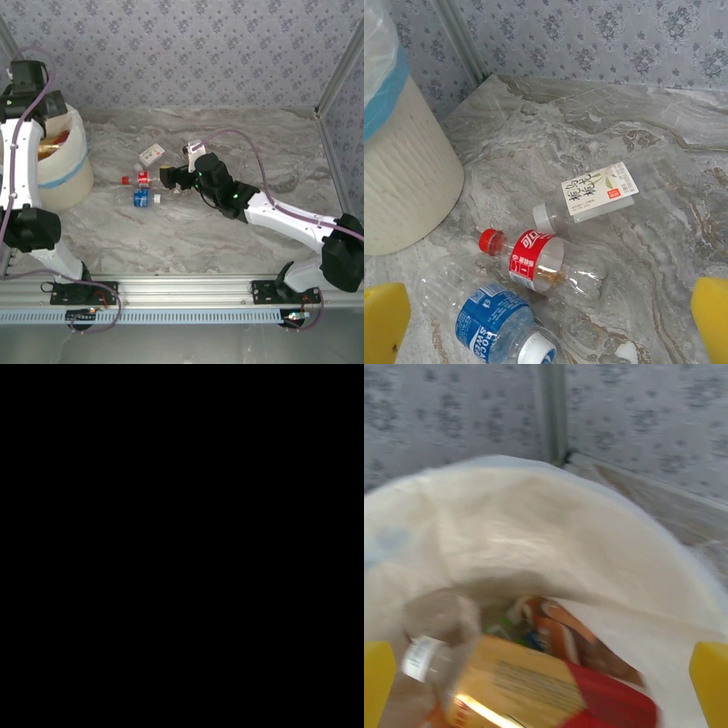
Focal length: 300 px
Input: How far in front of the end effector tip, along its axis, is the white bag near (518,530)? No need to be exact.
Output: about 15 cm
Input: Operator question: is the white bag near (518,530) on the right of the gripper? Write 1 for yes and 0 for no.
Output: 0
